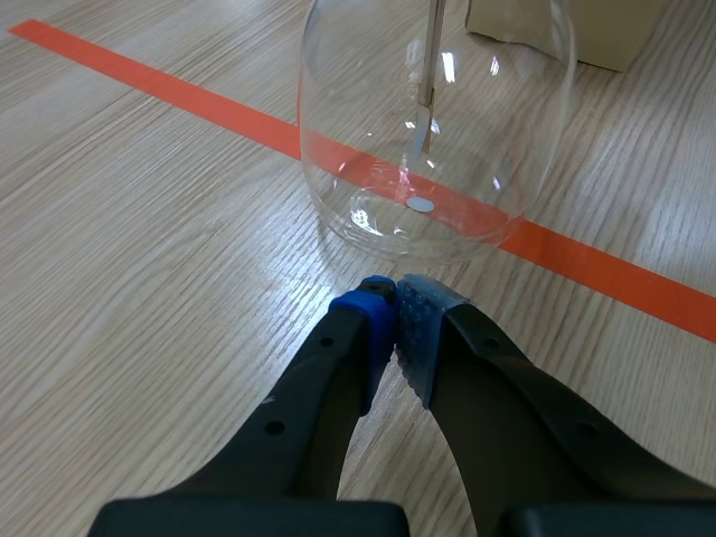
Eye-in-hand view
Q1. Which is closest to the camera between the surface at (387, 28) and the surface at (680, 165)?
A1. the surface at (680, 165)

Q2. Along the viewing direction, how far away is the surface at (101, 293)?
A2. 17.6 centimeters

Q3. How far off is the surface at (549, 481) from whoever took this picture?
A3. 8.2 centimeters

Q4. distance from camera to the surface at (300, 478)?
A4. 7.3 centimeters

